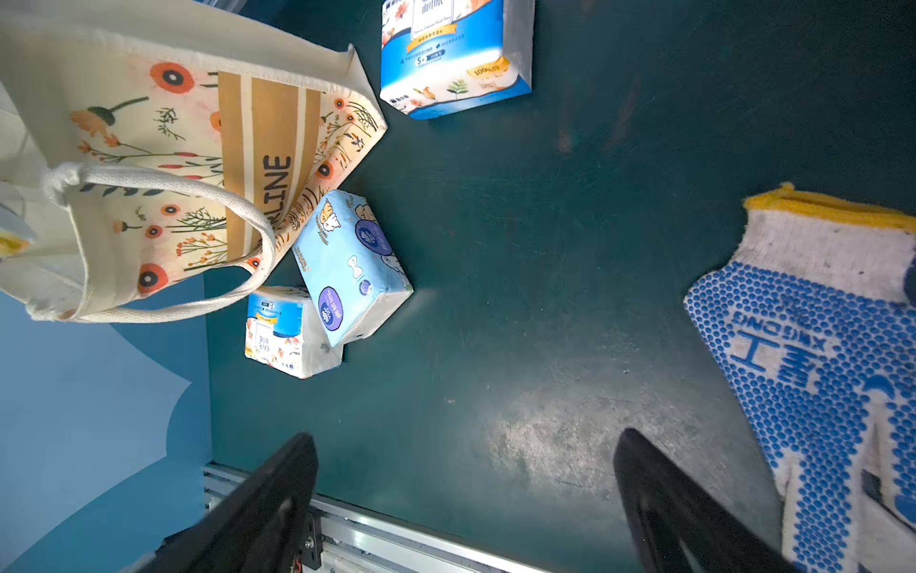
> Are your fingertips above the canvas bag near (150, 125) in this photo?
No.
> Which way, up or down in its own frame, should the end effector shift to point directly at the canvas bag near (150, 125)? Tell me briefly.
The gripper should go up.
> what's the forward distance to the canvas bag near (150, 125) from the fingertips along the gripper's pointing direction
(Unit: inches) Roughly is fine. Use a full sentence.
Moving straight along its axis, the tool tip reaches the level of the canvas bag near (150, 125) after 9in.
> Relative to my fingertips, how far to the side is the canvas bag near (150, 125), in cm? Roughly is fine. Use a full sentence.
Measured sideways from the fingers, the position of the canvas bag near (150, 125) is 26cm to the left.
